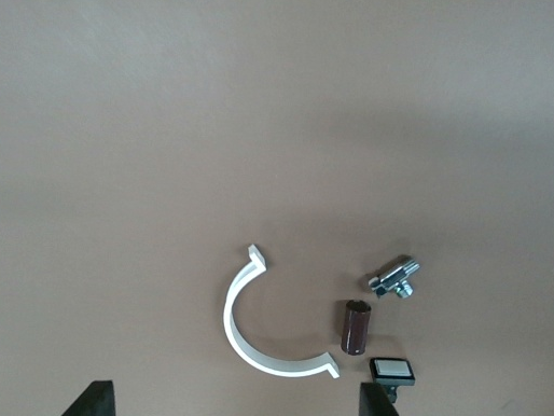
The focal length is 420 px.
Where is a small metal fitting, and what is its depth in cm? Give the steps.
Pixel: (392, 278)
Edge pixels: (379, 297), (417, 264)
Apparent span = √((417 - 379)² + (297 - 264)²) = 50 px
Physical span ≈ 5.7 cm
Depth = focal length × physical span / apparent span = 420 × 5.7 / 50 = 47.9 cm
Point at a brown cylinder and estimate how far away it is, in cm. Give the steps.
Pixel: (354, 337)
Edge pixels: (351, 355), (359, 300)
Apparent span = √((359 - 351)² + (355 - 300)²) = 56 px
Physical span ≈ 6.9 cm
Depth = focal length × physical span / apparent span = 420 × 6.9 / 56 = 51.8 cm
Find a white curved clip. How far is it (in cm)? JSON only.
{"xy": [322, 362], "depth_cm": 52.3}
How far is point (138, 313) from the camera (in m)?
0.520
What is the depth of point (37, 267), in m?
0.500
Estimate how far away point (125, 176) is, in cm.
45.6
